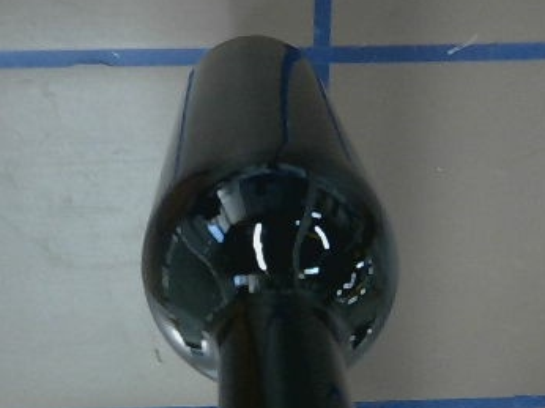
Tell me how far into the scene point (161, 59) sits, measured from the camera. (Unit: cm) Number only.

41.3

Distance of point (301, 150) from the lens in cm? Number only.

20.0

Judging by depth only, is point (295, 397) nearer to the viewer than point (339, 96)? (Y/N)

Y

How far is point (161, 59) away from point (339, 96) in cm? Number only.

10.6

